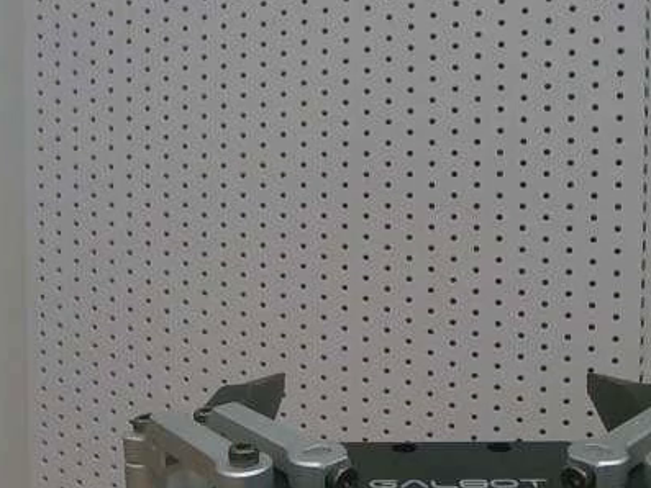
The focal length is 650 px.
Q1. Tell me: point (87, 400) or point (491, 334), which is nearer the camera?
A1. point (491, 334)

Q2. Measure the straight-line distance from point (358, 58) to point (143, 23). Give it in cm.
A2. roughly 18.6 cm

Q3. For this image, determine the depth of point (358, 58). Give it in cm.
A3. roughly 49.5 cm

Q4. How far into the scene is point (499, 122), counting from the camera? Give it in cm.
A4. roughly 46.5 cm

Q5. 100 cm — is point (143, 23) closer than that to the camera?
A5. yes

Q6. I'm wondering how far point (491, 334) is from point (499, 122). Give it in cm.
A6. roughly 15.9 cm

